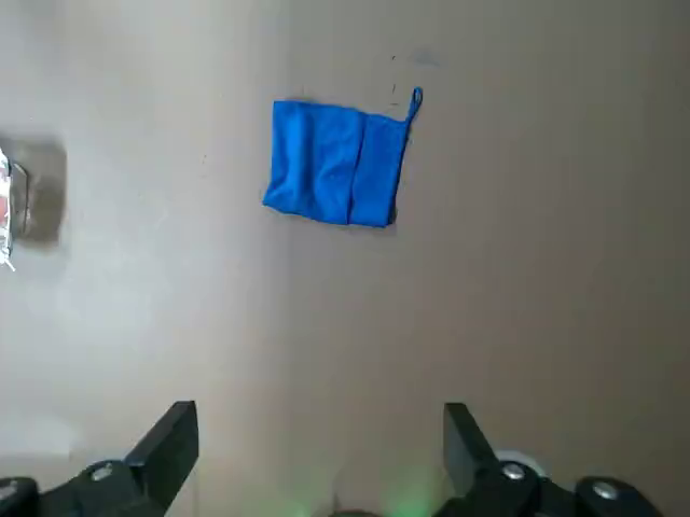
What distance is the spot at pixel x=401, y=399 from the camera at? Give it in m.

0.614m.

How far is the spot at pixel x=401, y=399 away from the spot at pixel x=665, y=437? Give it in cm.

39.4cm.

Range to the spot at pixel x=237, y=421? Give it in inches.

24.8in.

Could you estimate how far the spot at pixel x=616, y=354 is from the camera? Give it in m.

0.591m.

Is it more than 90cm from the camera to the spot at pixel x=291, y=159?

Nope.

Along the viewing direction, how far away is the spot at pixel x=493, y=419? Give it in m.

0.615m.

